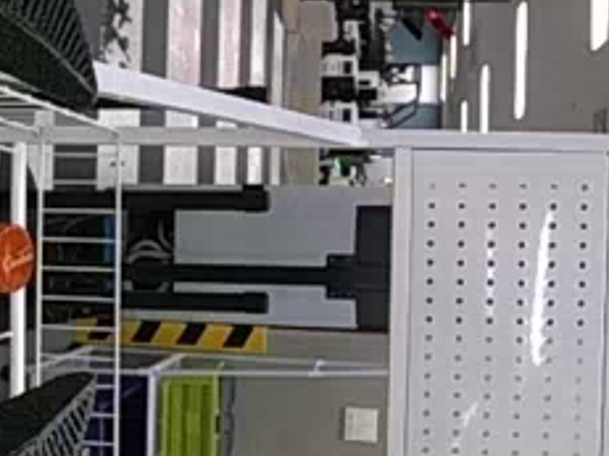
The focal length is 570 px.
Input: If I'm looking through this camera, how far away is the spot at [243, 196]? Use a full sentence.
Output: The spot at [243, 196] has a depth from the camera of 5.7 ft.
Input: What depth does the camera see the spot at [583, 259] at? Use a full sentence.
Output: The camera's distance to the spot at [583, 259] comes out to 1.5 ft.
Input: How far is the spot at [602, 444] to the spot at [583, 259]? Use a full sentence.
Output: Taking depth into account, the spot at [602, 444] and the spot at [583, 259] are 0.5 ft apart.
Input: Which would the camera see as farther away: the spot at [249, 328] or the spot at [602, 444]? Use a full sentence.
Output: Out of the spot at [249, 328] and the spot at [602, 444], the one further from the camera is the spot at [249, 328].
Input: Can you tell how far the spot at [383, 93] is from the camera? Use a full sentence.
Output: Along the camera's viewing axis, the spot at [383, 93] is 25.6 ft out.
Input: How far back from the lens is the spot at [280, 380]? Use a full sentence.
Output: The camera sees the spot at [280, 380] at a depth of 7.2 ft.
Input: Let me know the depth of the spot at [428, 230]. Use a full sentence.
Output: The camera sees the spot at [428, 230] at a depth of 1.6 ft.
